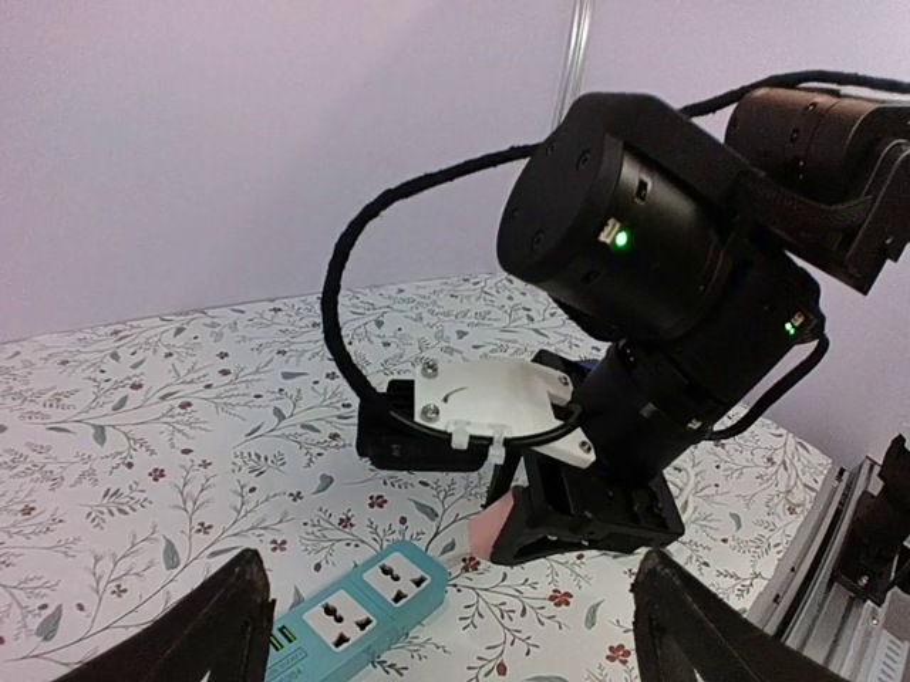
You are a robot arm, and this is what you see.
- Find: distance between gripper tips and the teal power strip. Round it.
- The Euclidean distance from the gripper fingertips to the teal power strip is 21 centimetres.
